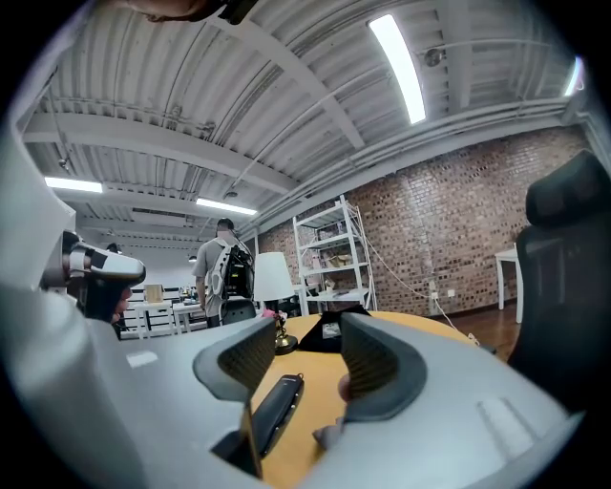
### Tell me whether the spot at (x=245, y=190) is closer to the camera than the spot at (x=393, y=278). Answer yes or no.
No.

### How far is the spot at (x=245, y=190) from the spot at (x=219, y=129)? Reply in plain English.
The distance of the spot at (x=245, y=190) from the spot at (x=219, y=129) is about 1.70 metres.

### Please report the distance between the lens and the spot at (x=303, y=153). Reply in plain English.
From where the picture was taken, the spot at (x=303, y=153) is about 2.32 metres away.

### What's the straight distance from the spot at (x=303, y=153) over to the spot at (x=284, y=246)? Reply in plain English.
Measured in 3D, the distance from the spot at (x=303, y=153) to the spot at (x=284, y=246) is 2.41 metres.

